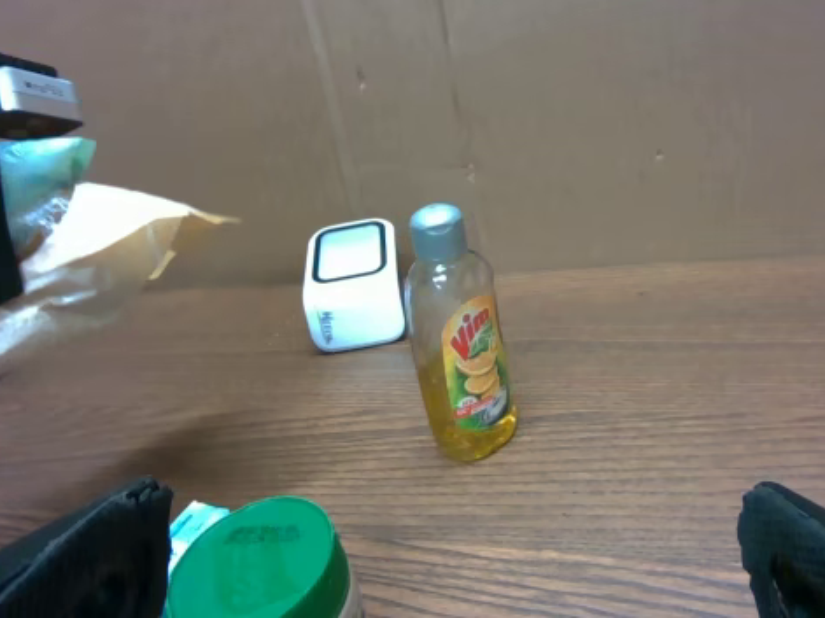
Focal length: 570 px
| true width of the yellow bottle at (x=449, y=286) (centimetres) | 6 |
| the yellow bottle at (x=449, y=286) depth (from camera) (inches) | 13 |
